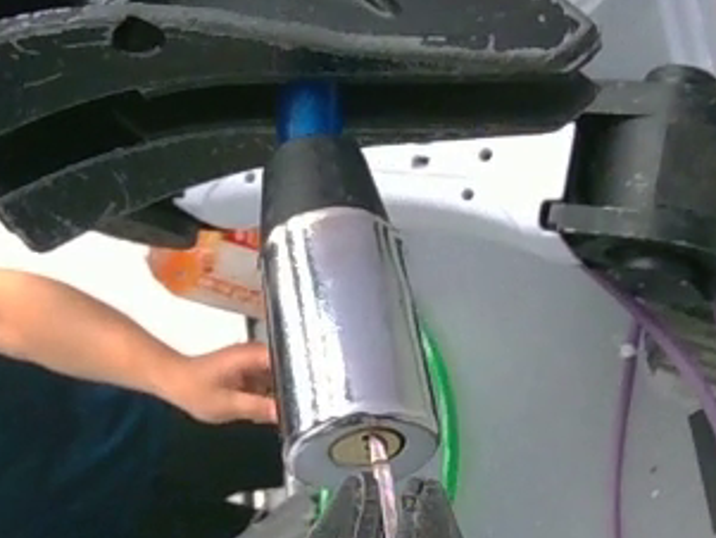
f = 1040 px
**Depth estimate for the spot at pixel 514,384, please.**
About 26.3 inches.

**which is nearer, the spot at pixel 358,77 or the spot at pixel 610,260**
The spot at pixel 358,77.

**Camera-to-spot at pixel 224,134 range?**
About 8.4 inches.

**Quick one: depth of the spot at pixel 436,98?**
About 7.9 inches.

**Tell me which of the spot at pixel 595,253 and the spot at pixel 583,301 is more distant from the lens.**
The spot at pixel 583,301.

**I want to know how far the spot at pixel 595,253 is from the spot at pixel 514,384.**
About 10.1 inches.

